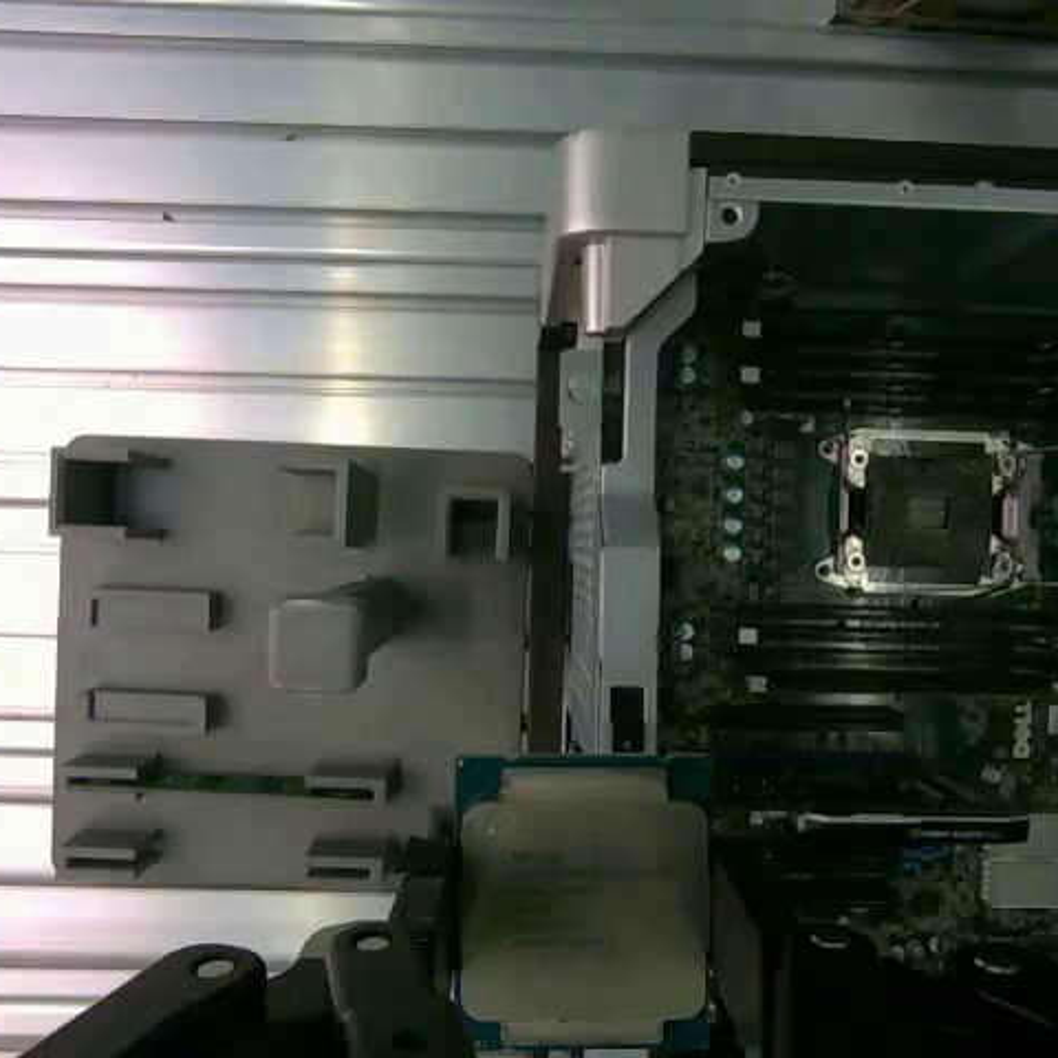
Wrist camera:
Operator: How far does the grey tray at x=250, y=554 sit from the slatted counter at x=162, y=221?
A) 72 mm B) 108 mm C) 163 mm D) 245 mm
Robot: C) 163 mm
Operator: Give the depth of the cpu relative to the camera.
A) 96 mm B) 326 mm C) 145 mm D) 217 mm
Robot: C) 145 mm
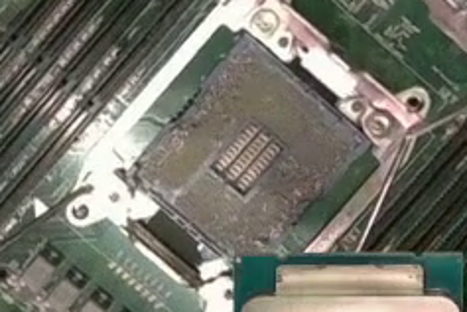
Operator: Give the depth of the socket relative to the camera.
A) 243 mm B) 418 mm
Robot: A) 243 mm
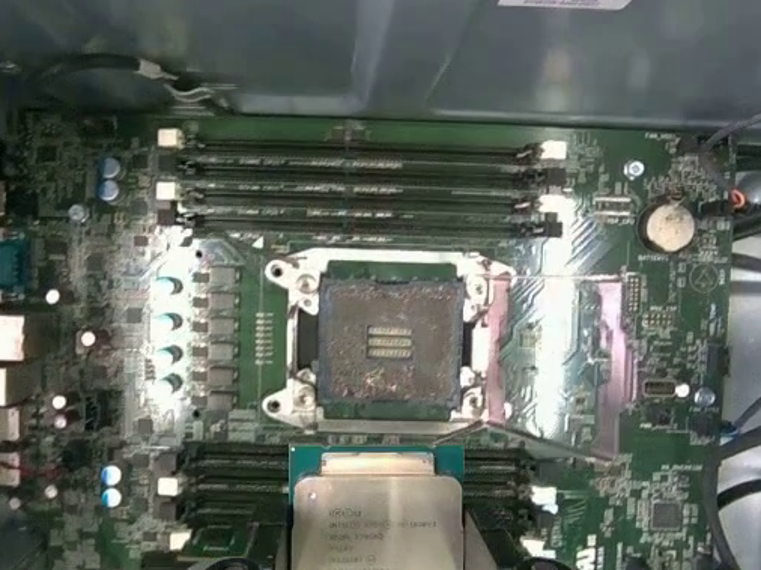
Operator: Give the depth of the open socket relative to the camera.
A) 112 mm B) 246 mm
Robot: B) 246 mm
